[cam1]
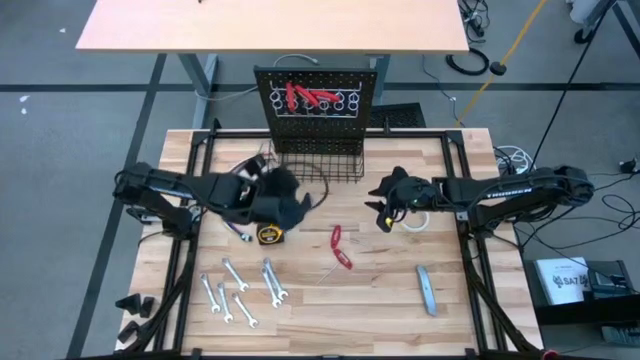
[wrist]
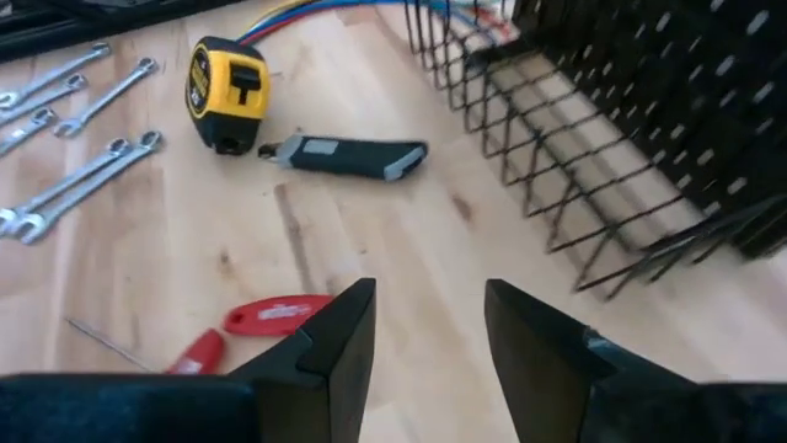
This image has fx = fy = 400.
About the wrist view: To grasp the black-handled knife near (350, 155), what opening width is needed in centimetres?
3
